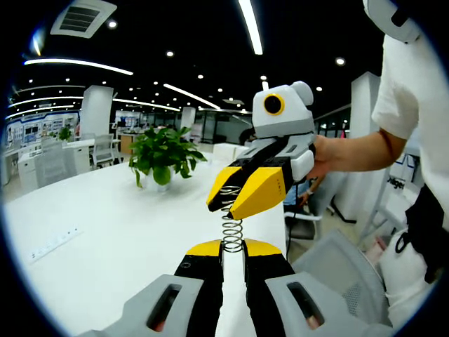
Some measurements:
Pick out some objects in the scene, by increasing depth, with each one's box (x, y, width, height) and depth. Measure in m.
- green potted plant: [129, 128, 77, 59]; 0.548 m
- gray mesh chair: [284, 172, 63, 67]; 1.063 m

